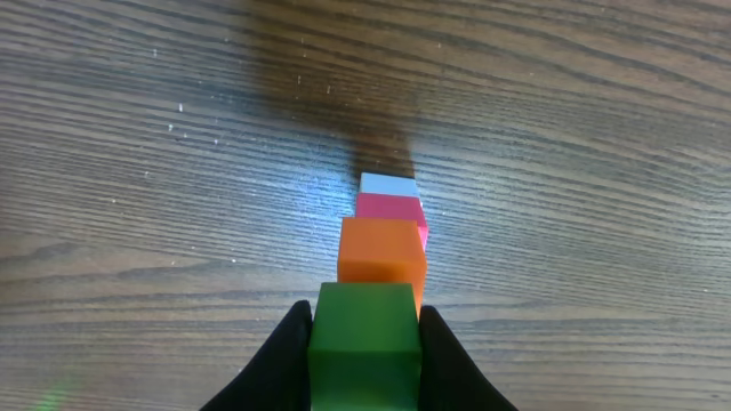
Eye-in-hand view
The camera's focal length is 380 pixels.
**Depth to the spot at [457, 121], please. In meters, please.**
0.166 m.

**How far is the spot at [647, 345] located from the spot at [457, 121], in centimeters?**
18.8 cm.

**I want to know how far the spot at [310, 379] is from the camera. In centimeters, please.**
7.9 cm.

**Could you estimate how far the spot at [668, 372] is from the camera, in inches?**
9.3 in.

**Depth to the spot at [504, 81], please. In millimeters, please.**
159 mm.

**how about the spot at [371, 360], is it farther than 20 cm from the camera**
No.

